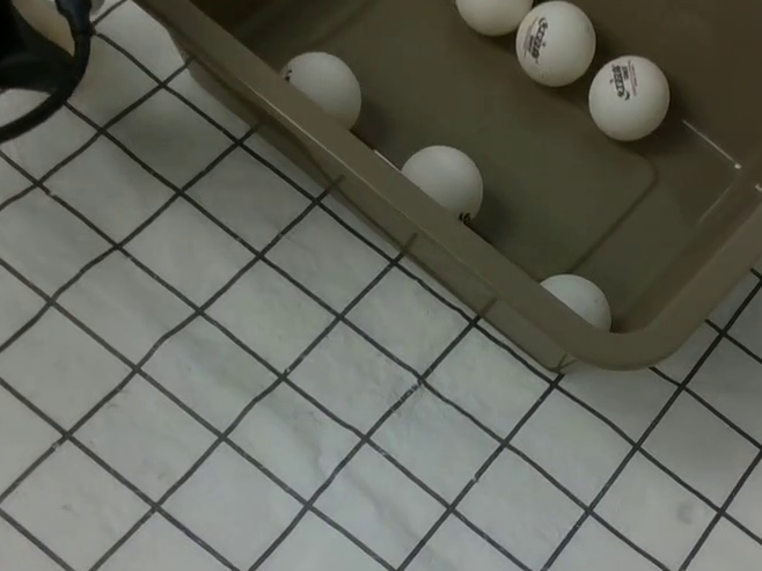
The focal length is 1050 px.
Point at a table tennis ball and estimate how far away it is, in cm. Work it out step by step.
Location: (556, 31)
Opposite edges: (515, 44), (594, 44)
Size in the image = 594 - 515 = 79 px
Physical size ≈ 4.0 cm
Depth = focal length · physical size / size in the image = 1050 · 4.0 / 79 = 53.2 cm
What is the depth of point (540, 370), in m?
0.50
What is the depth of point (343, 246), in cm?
50.2
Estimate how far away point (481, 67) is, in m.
0.55
